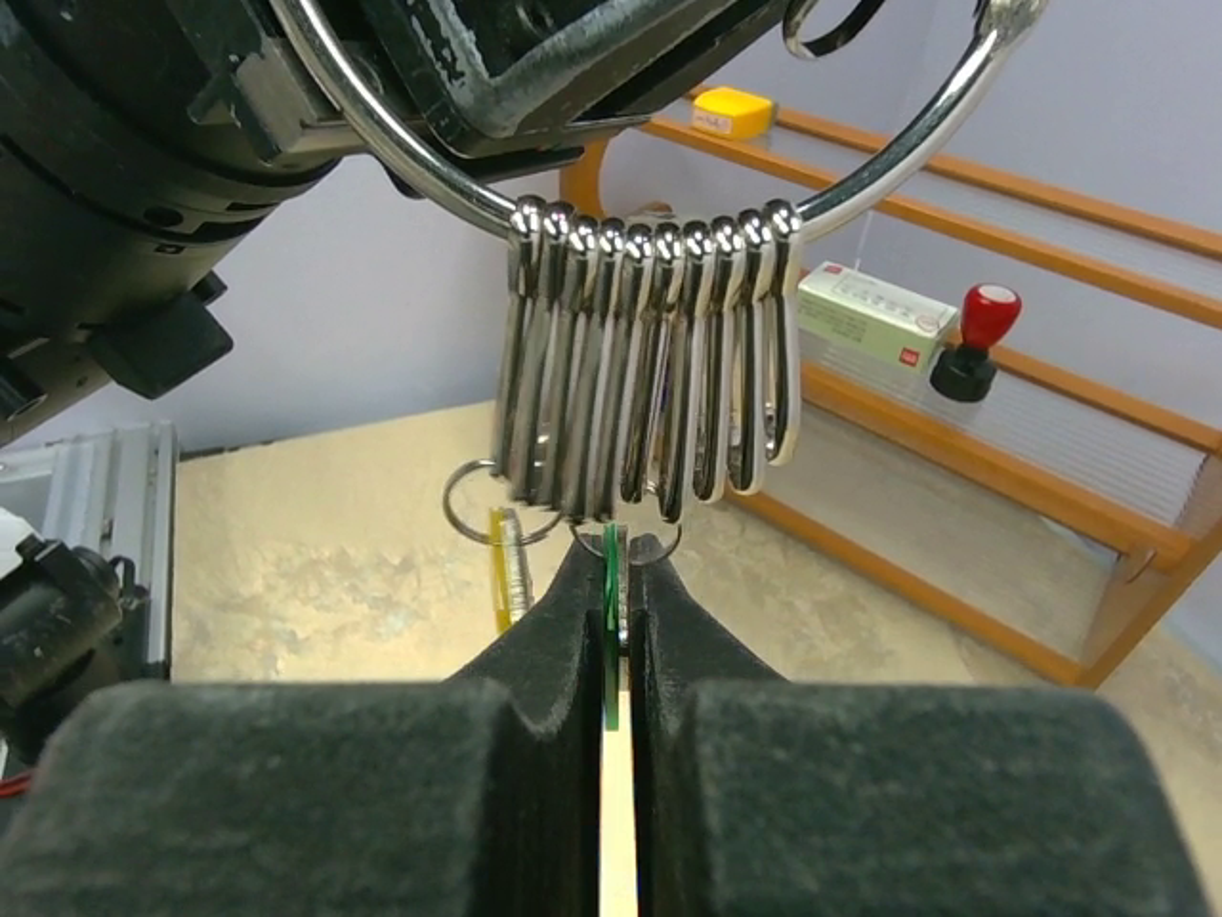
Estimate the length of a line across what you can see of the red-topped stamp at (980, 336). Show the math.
Physical size: about 8.2 cm
Edge pixels: (953, 400), (1003, 286)
Size in pixels = sqrt((1003 - 953)^2 + (400 - 286)^2) = 124 px
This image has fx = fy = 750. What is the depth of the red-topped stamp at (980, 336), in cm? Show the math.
Depth = focal length * physical size / size in pixels = 750 * 8.2 / 124 = 49.6 cm
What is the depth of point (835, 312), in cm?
55.9
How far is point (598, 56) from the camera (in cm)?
8.6
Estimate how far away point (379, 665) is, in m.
0.519
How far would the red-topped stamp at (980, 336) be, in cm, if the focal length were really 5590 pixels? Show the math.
Depth = focal length * physical size / size in pixels = 5590 * 8.2 / 124 = 369.7 cm
